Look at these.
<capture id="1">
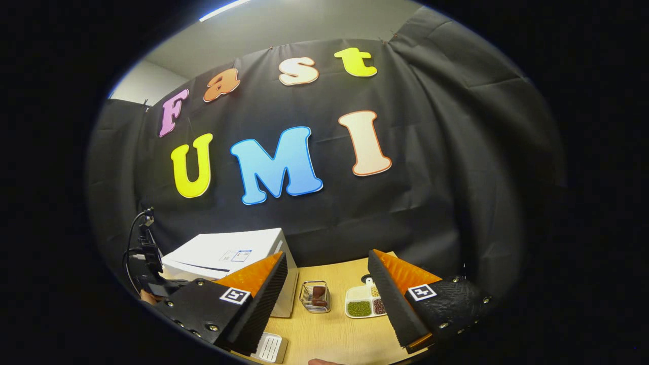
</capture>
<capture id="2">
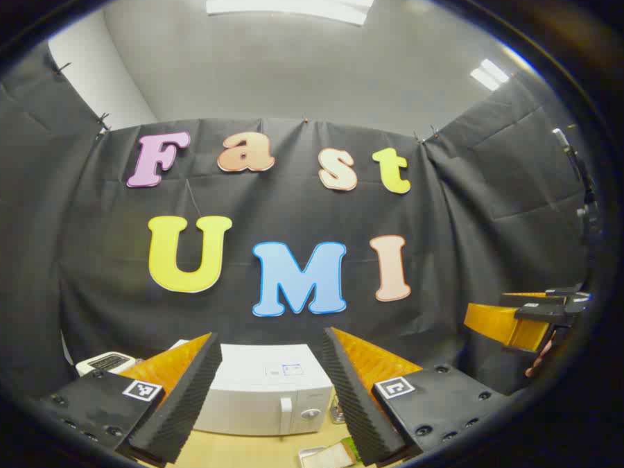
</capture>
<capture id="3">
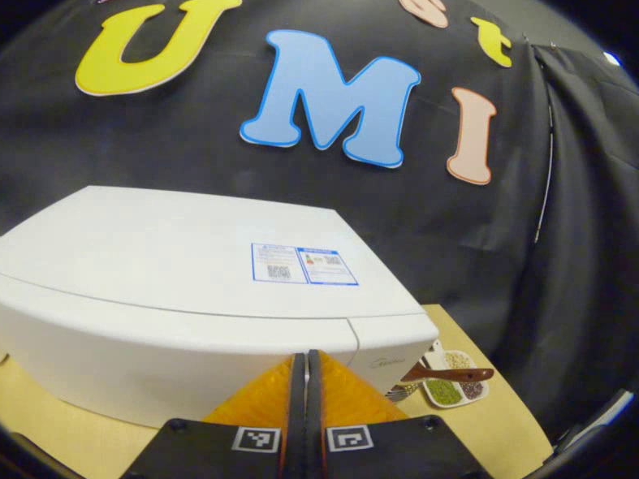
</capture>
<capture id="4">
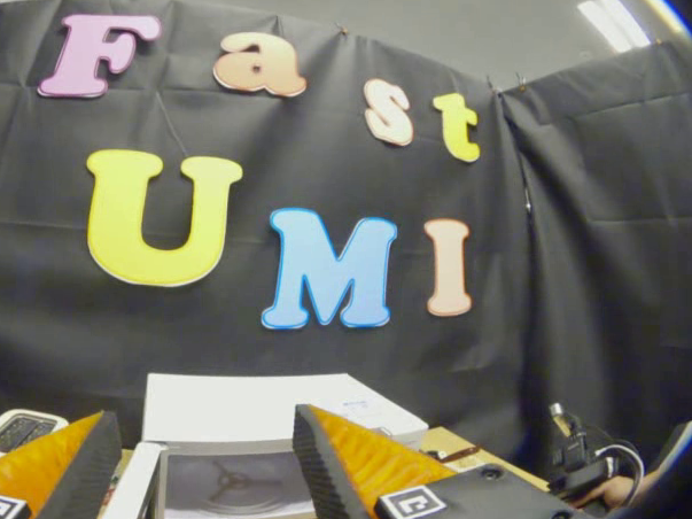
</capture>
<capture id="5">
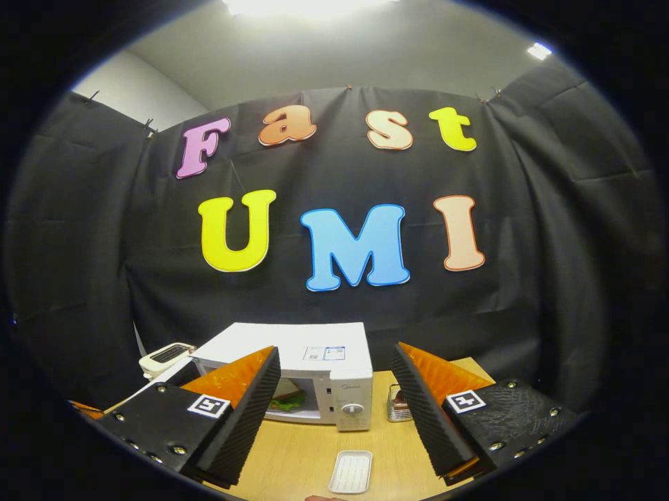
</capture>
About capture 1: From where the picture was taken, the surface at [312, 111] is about 628mm away.
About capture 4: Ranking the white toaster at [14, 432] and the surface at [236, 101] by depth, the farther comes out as the surface at [236, 101].
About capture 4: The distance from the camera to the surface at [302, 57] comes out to 946mm.
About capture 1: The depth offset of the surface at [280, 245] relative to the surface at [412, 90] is -88mm.
